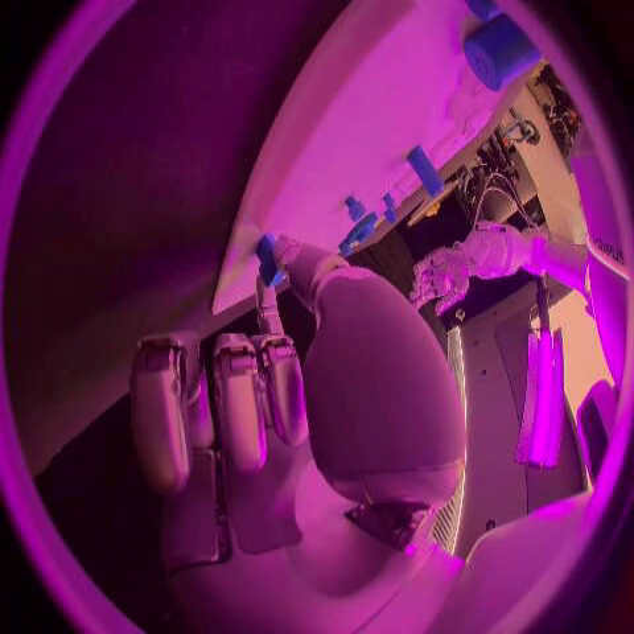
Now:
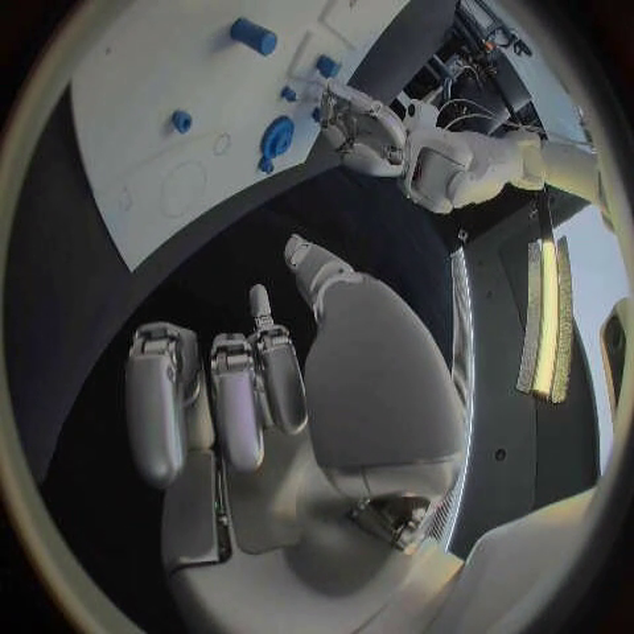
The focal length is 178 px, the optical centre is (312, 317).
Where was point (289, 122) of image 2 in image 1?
[375, 220]
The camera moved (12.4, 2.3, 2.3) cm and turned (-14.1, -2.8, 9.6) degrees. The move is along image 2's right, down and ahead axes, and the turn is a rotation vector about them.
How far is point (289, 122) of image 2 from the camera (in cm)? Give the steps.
Same point in image 1: (375, 220)
Lens distortion: too large to triangulate
Estimated depth ≈ 20.5 cm
